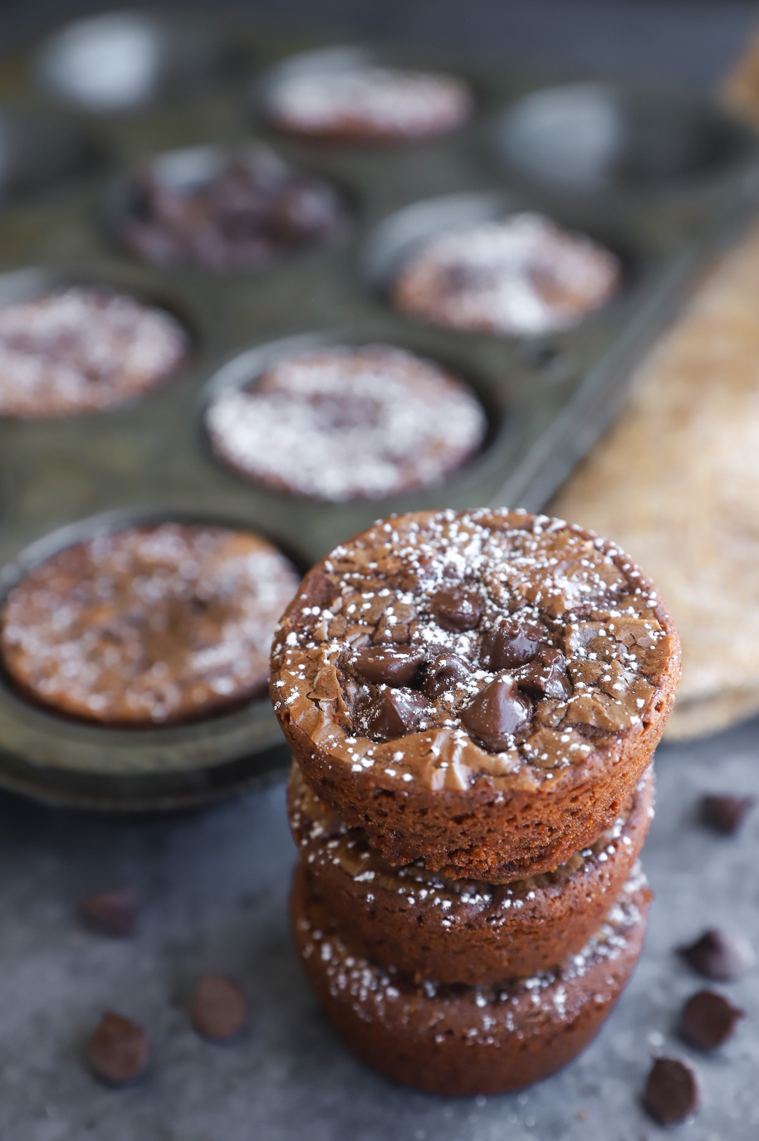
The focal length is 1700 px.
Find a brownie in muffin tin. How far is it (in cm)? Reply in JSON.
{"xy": [475, 686], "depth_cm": 25.0}
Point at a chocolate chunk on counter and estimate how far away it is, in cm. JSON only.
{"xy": [716, 956], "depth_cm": 30.1}
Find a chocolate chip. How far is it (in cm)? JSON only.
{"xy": [496, 715], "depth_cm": 24.1}
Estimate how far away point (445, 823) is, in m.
0.238
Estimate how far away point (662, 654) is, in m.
0.249
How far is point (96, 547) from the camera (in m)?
0.357
